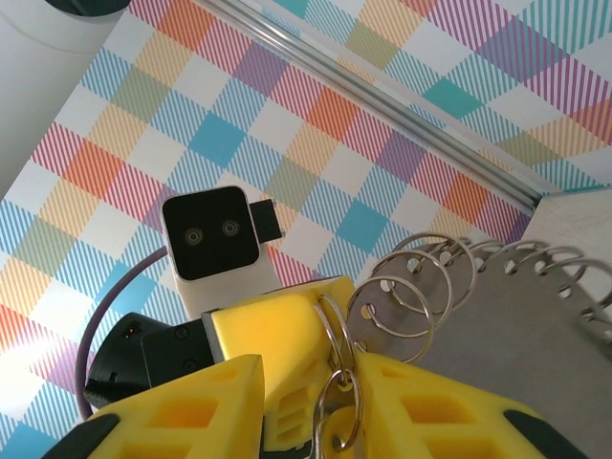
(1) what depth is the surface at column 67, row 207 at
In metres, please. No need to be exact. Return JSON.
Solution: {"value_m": 0.72}
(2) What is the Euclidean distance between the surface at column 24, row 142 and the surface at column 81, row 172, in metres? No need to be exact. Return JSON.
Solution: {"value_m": 1.96}
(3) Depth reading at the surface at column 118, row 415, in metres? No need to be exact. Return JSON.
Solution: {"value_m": 0.06}
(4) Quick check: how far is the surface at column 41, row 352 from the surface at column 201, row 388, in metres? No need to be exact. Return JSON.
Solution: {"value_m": 0.82}
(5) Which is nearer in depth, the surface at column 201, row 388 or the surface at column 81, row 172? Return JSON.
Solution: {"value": "surface at column 201, row 388"}
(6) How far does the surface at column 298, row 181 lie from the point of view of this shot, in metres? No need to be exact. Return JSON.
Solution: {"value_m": 0.78}
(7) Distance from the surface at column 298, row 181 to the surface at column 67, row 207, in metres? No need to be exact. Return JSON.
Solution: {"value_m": 0.45}
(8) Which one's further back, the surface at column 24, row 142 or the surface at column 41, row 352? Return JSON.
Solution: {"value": "surface at column 24, row 142"}
